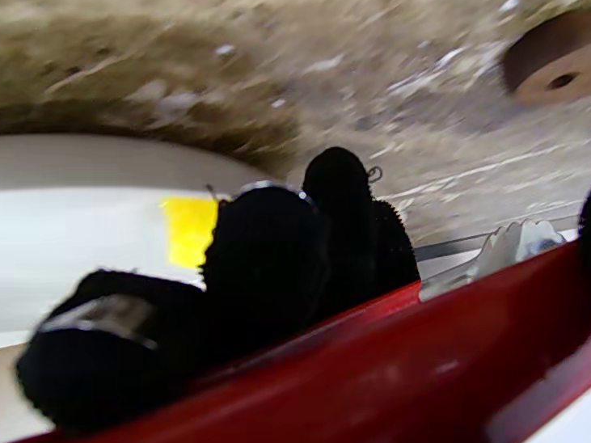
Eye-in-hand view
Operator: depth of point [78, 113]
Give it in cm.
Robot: 16.1 centimeters
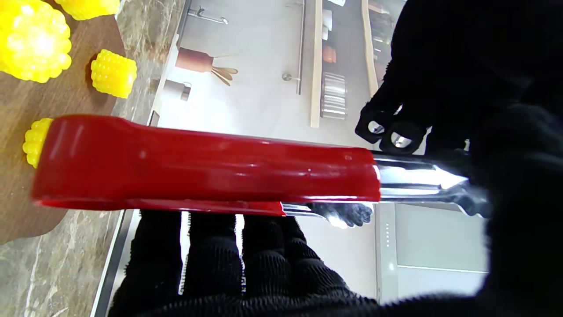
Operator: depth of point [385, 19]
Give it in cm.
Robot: 102.6 centimeters
